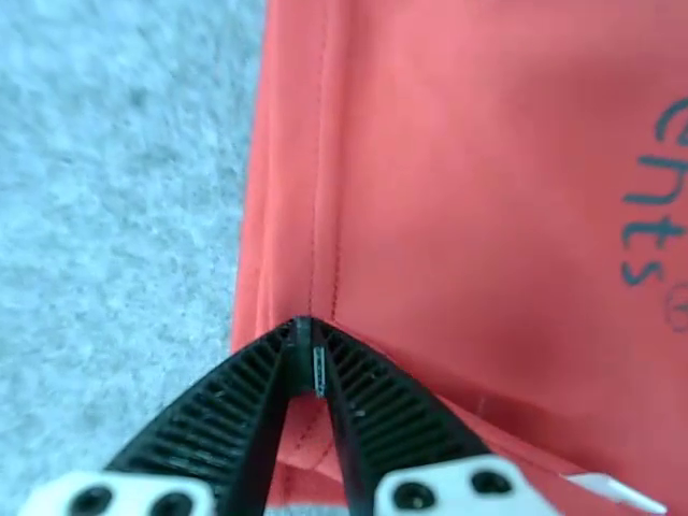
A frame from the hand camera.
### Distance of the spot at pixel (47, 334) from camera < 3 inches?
no

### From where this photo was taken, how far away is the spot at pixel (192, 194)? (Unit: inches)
roughly 4.5 inches

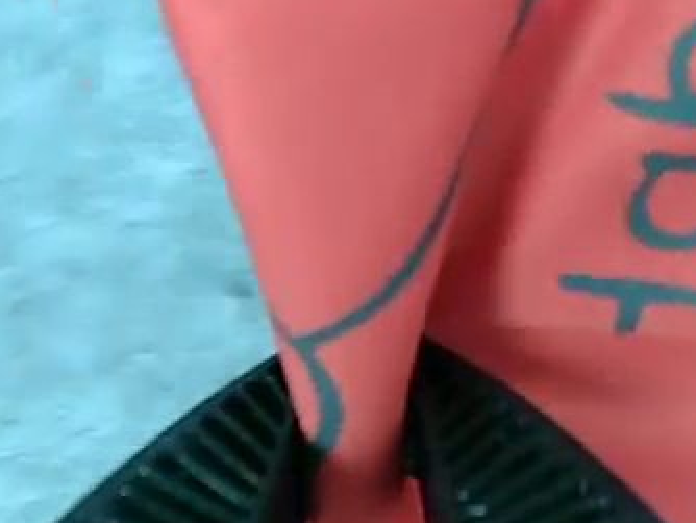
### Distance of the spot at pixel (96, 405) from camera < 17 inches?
yes

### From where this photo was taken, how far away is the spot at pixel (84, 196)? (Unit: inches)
roughly 8.9 inches

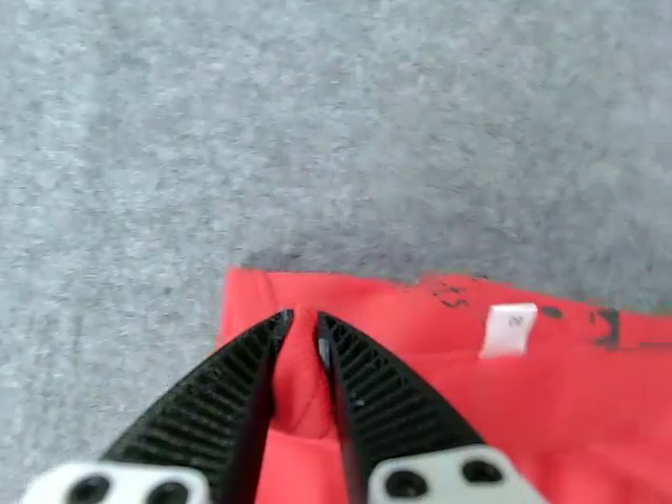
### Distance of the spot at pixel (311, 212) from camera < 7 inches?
no

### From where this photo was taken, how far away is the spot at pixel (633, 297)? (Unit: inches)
roughly 10.1 inches

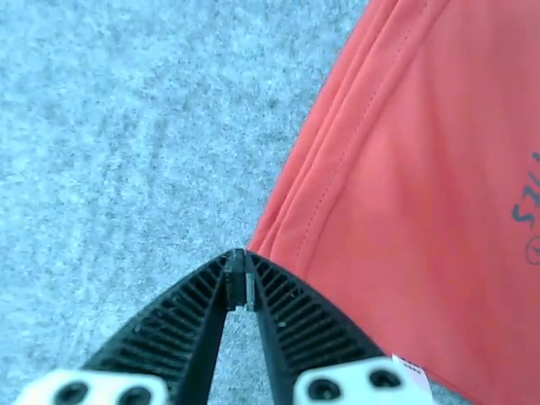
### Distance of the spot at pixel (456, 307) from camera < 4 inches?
no

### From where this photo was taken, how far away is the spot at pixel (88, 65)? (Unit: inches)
roughly 5.8 inches

